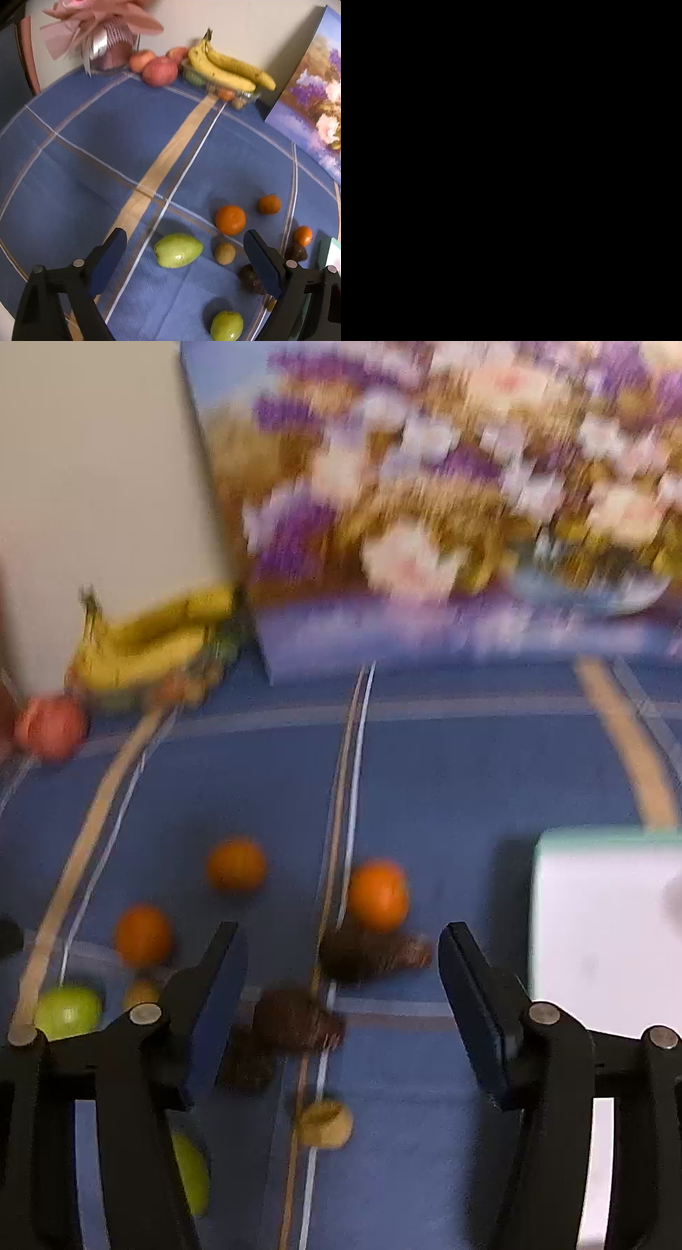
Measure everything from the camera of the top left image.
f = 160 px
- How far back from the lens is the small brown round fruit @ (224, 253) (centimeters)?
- approximately 15.7 cm
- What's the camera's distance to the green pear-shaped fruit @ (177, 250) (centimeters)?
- approximately 14.1 cm
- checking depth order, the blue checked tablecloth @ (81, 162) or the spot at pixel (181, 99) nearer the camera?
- the blue checked tablecloth @ (81, 162)
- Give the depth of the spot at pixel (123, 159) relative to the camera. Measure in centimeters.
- approximately 21.9 cm
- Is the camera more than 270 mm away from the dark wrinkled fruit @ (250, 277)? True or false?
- false
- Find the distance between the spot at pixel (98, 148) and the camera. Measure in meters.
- approximately 0.224 m
